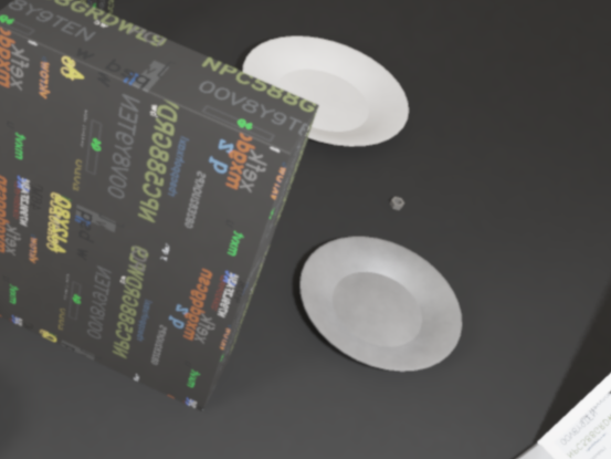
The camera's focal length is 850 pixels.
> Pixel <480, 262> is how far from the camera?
92.0 centimetres
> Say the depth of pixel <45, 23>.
52.6 centimetres
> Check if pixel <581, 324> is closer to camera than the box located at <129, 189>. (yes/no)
no
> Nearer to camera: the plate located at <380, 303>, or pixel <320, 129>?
the plate located at <380, 303>
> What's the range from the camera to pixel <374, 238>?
87.6 centimetres
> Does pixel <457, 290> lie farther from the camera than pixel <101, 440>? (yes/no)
yes
